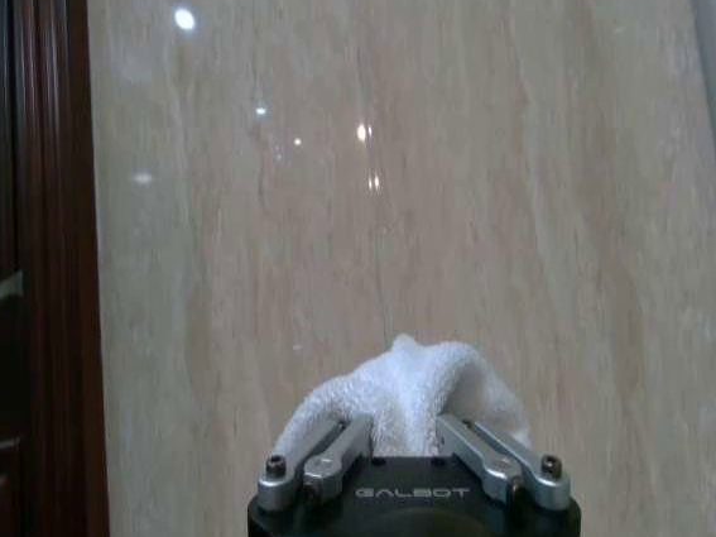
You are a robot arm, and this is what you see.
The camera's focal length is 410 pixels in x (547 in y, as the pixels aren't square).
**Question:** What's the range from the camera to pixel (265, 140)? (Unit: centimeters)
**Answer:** 32.1cm.

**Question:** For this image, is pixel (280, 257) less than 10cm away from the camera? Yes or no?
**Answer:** No

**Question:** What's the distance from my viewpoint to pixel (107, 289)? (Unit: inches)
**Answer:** The camera is 13.3in from pixel (107, 289).

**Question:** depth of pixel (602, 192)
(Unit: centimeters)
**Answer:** 26.8cm, roughly.

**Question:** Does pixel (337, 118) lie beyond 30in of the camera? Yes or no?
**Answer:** No

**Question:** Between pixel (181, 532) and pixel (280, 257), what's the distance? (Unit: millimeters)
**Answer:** It's about 171mm.

